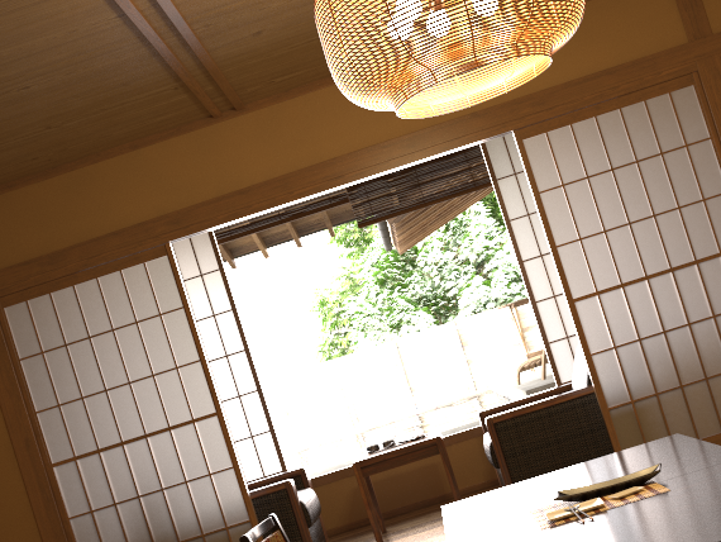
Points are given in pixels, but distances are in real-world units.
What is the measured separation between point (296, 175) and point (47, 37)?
75.4 inches

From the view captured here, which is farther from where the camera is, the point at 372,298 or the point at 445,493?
the point at 372,298

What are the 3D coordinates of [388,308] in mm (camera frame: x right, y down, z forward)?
(453, 599, 17843)

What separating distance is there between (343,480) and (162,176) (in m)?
2.59

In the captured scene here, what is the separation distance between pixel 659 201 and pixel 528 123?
4619mm

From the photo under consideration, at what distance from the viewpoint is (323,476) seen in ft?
24.5

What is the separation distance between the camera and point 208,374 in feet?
19.3

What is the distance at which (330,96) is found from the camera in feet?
19.6

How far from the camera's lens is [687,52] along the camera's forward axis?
5.87 meters

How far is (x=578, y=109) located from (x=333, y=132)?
1281mm

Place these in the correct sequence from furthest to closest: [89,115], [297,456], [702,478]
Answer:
1. [297,456]
2. [89,115]
3. [702,478]

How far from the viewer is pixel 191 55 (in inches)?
194

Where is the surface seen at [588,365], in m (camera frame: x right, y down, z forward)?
(1.19, 0.49, 5.80)

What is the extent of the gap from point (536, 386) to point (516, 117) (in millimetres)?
3142

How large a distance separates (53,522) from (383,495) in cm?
239

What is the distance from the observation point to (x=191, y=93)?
5.48 meters

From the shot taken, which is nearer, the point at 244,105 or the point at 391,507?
the point at 244,105

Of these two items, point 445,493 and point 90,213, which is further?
point 445,493

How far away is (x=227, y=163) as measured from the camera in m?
5.96

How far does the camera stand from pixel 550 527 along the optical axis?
3.29 meters

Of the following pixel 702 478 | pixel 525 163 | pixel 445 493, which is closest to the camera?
pixel 702 478

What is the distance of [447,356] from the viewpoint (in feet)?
44.5

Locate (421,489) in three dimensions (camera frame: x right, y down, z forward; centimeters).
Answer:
(41, 146, 743)
